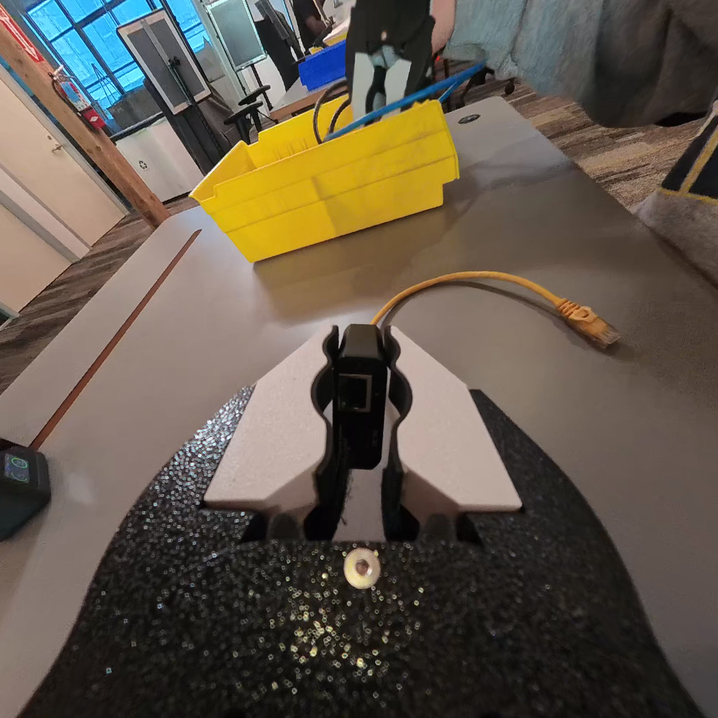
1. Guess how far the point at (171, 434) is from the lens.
0.261 meters
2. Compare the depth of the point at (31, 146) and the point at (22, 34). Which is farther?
the point at (31, 146)
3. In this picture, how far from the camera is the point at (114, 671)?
0.039 meters
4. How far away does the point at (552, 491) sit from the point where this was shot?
0.065 meters
